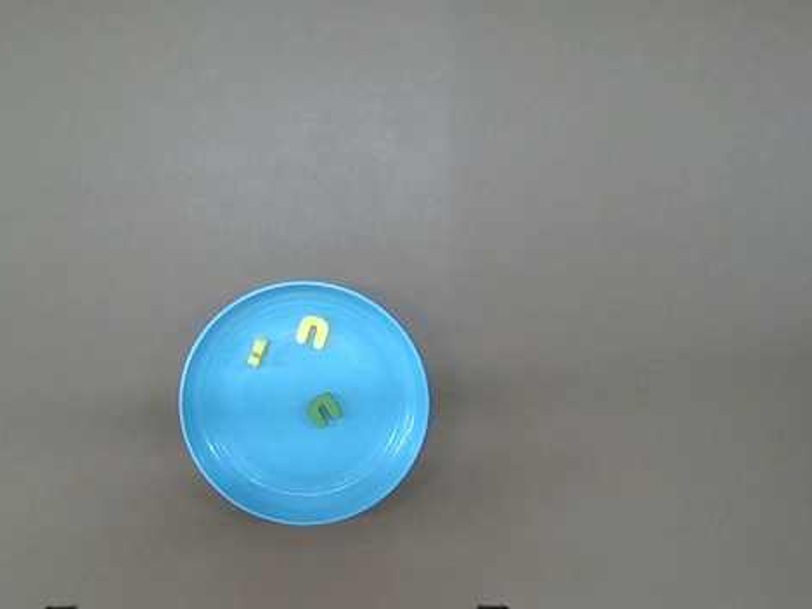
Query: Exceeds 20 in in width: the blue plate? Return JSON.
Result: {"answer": false}
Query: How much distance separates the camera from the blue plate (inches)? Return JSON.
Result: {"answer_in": 21.6}
